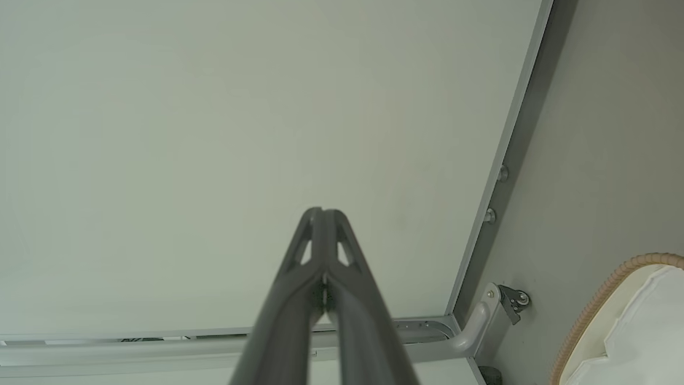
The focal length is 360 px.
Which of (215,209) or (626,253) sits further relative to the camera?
(215,209)

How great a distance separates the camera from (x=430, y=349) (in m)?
0.815

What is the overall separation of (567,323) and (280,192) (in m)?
0.567

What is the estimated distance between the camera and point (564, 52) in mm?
649

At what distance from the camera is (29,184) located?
596 mm

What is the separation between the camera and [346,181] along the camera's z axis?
0.709 m

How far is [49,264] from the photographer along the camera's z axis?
689mm

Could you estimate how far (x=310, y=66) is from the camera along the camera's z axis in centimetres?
58.6

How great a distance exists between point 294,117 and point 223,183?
7.35 inches

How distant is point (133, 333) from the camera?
83.5 centimetres

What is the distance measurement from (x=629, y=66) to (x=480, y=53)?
20.6 cm

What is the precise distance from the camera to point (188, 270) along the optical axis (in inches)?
29.78

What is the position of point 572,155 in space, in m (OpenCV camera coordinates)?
(0.394, -0.063, 0.640)

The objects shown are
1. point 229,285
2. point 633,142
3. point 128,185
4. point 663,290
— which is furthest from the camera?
point 229,285

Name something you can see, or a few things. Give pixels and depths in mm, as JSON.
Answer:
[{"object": "basket", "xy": [582, 329], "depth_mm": 444}]

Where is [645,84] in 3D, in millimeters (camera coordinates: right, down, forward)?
(414, -147, 506)

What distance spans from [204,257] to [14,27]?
50.9 centimetres
